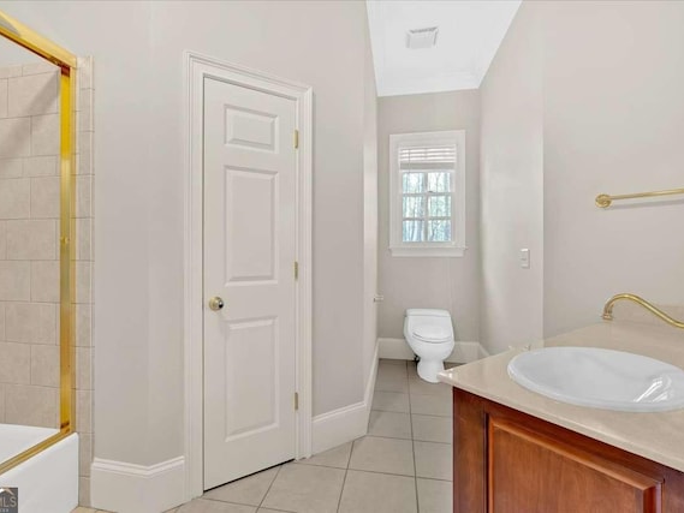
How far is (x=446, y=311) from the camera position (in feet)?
10.9

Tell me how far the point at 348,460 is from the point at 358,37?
95.7 inches

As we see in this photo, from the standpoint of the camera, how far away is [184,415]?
4.99 ft

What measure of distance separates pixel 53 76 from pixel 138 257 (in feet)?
3.08

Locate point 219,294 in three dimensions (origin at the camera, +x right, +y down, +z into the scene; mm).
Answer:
(-585, 182, 1620)

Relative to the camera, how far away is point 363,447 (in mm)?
1994

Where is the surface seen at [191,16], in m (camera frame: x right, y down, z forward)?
(-0.68, -1.08, 1.52)

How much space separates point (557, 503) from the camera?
0.72 metres

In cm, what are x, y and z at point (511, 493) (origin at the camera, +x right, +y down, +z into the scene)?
(38, 53, 80)

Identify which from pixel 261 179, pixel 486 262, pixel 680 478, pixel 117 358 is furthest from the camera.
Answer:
pixel 486 262

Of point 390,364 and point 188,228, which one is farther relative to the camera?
point 390,364

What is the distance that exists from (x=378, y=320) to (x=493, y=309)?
1.08m

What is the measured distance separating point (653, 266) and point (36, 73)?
9.57 feet

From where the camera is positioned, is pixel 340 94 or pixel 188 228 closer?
pixel 188 228

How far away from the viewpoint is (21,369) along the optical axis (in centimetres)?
156

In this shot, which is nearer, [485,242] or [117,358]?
[117,358]

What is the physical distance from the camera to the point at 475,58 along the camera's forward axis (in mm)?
3149

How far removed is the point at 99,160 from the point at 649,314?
8.03 feet

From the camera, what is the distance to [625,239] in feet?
5.50

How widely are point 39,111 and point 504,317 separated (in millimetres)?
3074

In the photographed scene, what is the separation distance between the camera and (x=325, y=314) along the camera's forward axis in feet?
6.46

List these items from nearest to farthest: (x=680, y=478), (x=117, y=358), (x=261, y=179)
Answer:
(x=680, y=478), (x=117, y=358), (x=261, y=179)

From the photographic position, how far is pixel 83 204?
57.6 inches
